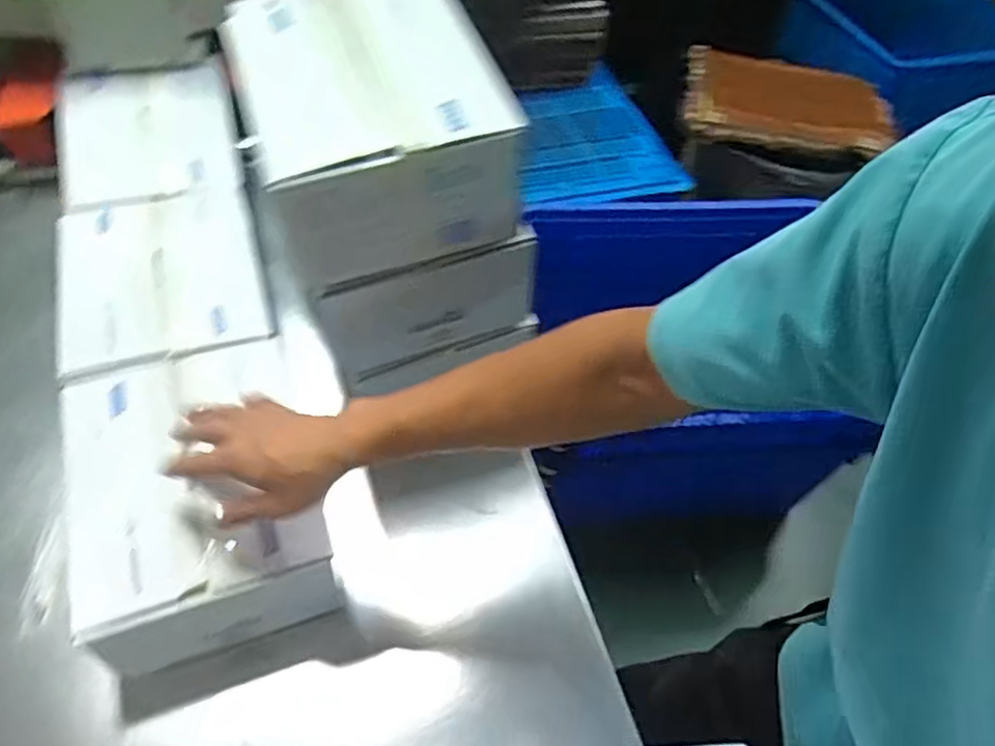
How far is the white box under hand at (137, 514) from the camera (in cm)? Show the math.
Edges: (153, 362), (212, 652)
True size ≈ 27.0 cm
Size in pixels = √((212 - 153)² + (652 - 362)²) = 296 px
Focal length ≈ 680 px
Depth = focal length · true size / size in pixels = 680 · 27.0 / 296 = 62.0 cm
